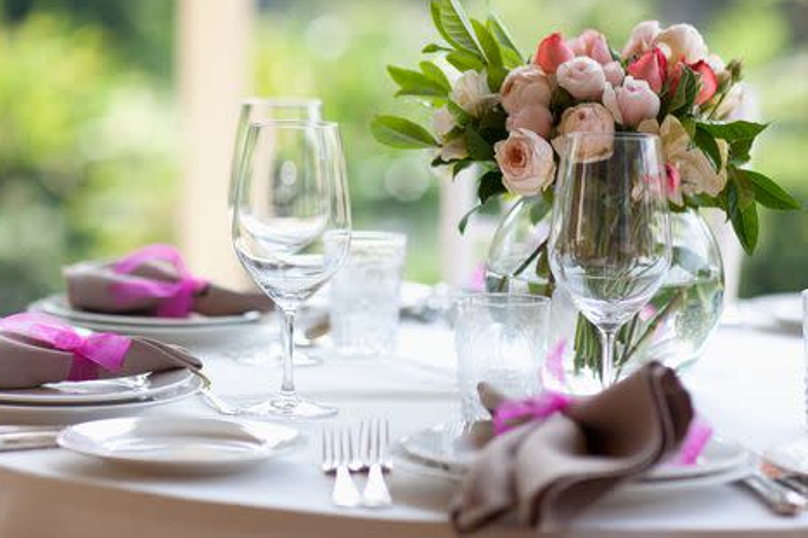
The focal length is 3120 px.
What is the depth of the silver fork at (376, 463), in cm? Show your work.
Edge pixels: (372, 420), (377, 508)
True span ≈ 6.1 cm
Span in pixels = √((377 − 372)² + (508 − 420)²) = 88 px
Distance from the camera = focal length × true span / span in pixels = 3120 × 6.1 / 88 = 216.3 cm
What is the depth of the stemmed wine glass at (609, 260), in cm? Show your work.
Edge pixels: (609, 132), (609, 387)
True span ≈ 18.3 cm
Span in pixels = 387 − 132 = 255 px
Distance from the camera = focal length × true span / span in pixels = 3120 × 18.3 / 255 = 223.9 cm
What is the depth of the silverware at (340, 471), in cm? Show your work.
Edge pixels: (332, 425), (344, 507)
True span ≈ 5.8 cm
Span in pixels = √((344 − 332)² + (507 − 425)²) = 83 px
Distance from the camera = focal length × true span / span in pixels = 3120 × 5.8 / 83 = 218.0 cm
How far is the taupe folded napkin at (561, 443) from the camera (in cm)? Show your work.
Edge pixels: (449, 517), (694, 405)
True span ≈ 17.8 cm
Span in pixels = √((694 − 449)² + (517 − 405)²) = 269 px
Distance from the camera = focal length × true span / span in pixels = 3120 × 17.8 / 269 = 206.5 cm
